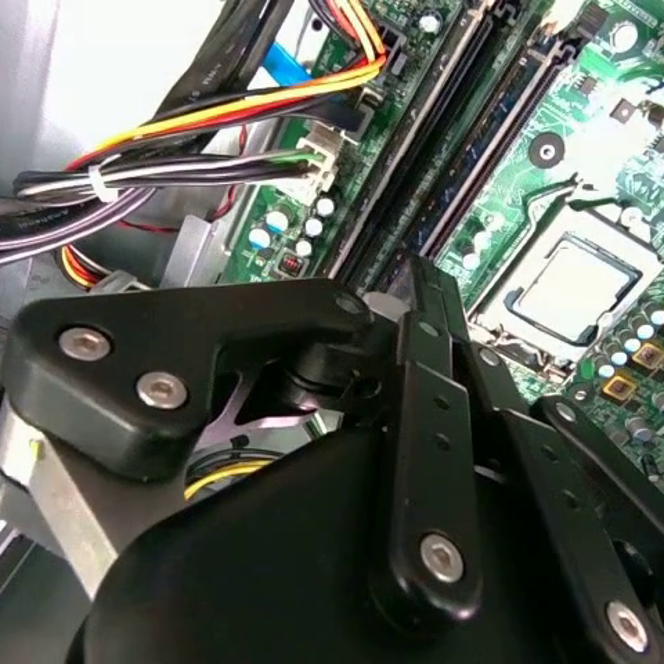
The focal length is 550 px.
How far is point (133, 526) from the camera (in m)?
0.068
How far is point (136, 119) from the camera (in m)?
0.202
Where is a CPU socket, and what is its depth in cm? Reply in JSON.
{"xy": [581, 270], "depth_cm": 19.9}
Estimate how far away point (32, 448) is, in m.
0.074
